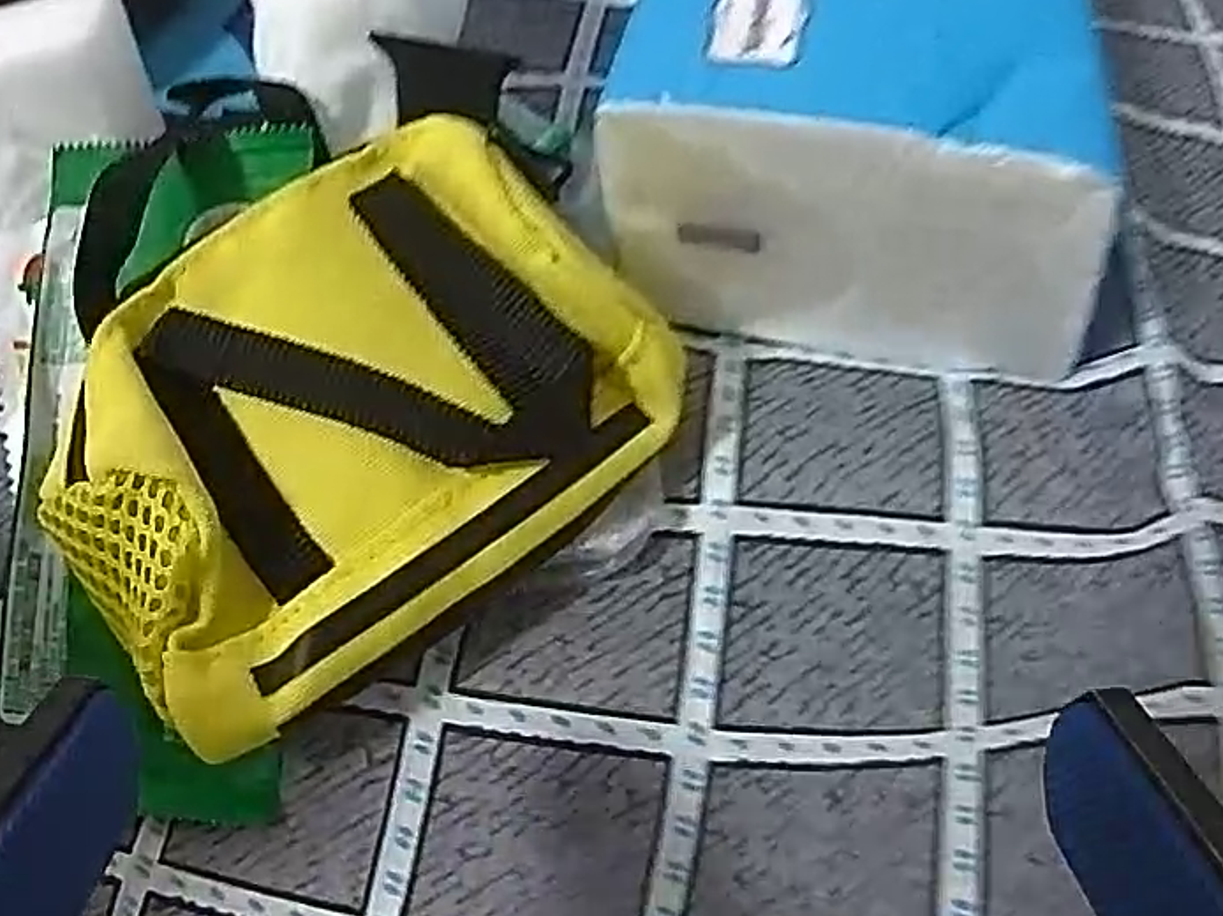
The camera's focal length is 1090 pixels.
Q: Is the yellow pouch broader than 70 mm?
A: Yes
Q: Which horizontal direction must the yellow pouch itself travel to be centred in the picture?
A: Right
